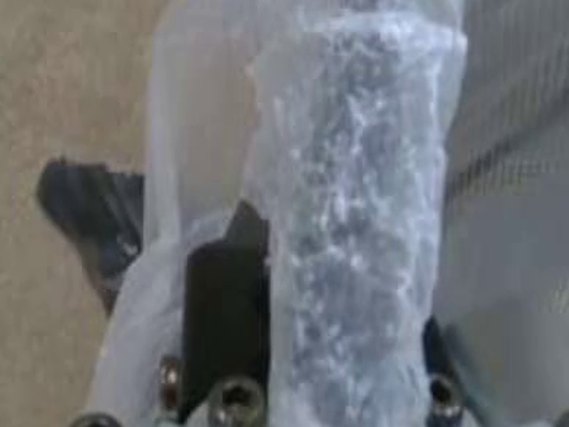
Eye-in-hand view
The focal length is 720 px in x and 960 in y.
Prompt: How far away does the point at 334,284 sit from the point where this was shot (centimetres)? Leave out the unit.
Response: 9.1

Prompt: Give me the depth of the point at 21,287. Report lengths in centimetres. Leave out the unit.
Response: 40.0

Prompt: In the actual world, the point at 199,266 is how far from the point at 382,366 (centimetres)? Leave out the unit.
Response: 3.7

